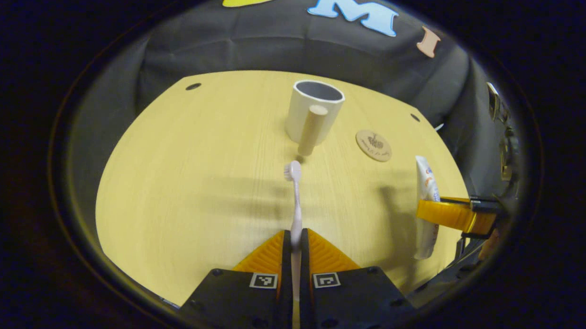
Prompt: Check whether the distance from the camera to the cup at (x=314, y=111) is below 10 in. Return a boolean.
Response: True

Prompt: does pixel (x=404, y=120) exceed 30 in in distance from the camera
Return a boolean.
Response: False

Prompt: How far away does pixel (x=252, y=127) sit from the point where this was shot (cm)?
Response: 27.6 cm.

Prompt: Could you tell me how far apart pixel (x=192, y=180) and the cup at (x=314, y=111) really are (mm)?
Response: 202 mm.

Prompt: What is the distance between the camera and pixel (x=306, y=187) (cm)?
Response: 21.6 cm.

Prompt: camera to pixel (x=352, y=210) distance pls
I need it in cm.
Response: 20.2 cm.

